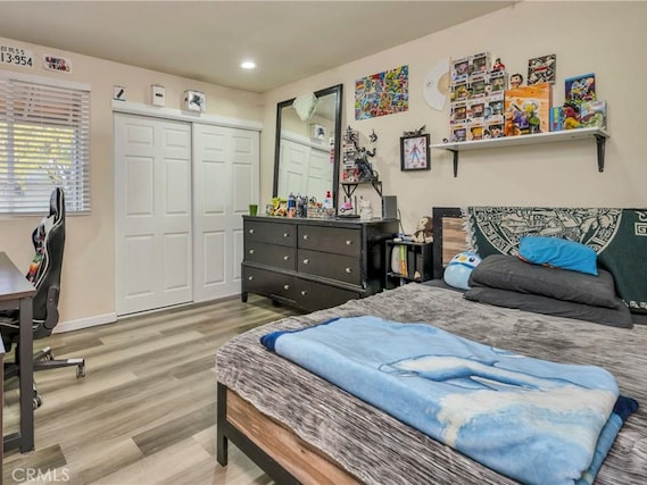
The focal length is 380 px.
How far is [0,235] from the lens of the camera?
3.12 meters

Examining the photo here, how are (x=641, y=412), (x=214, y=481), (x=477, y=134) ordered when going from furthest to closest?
1. (x=477, y=134)
2. (x=214, y=481)
3. (x=641, y=412)

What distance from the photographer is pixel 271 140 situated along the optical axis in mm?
4583

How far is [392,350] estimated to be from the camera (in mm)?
1251

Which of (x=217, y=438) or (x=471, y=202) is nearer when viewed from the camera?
(x=217, y=438)

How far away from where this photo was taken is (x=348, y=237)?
3.11m

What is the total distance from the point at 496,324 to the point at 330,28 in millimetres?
2439

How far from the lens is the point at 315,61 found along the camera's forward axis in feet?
11.9

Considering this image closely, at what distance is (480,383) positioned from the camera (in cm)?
104

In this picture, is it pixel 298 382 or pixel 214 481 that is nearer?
pixel 298 382

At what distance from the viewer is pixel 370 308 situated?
6.50 feet

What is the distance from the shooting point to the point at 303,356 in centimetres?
127

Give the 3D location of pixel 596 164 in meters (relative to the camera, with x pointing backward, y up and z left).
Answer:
(-2.31, 0.48, -1.66)

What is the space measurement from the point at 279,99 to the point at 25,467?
3893mm

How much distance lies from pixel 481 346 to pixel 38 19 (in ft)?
11.7

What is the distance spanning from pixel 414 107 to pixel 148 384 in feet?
9.32

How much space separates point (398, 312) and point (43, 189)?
10.4 feet

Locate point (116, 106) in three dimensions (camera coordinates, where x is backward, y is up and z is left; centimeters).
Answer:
(-360, 127, 193)

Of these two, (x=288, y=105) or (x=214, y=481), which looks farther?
(x=288, y=105)

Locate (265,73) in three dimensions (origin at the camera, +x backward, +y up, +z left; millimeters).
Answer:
(-3930, 1732, 592)

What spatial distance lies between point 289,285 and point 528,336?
2371 mm

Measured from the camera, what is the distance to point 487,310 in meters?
2.01

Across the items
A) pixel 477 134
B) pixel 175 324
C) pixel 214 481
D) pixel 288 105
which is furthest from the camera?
pixel 288 105
